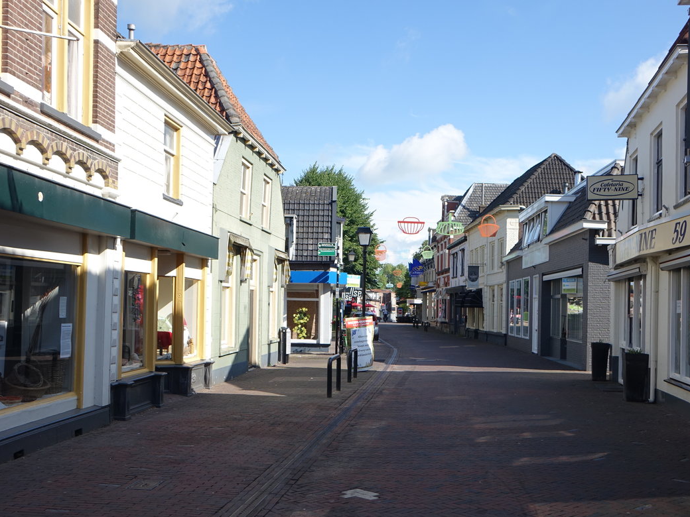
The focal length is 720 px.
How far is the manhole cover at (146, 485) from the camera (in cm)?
707.0
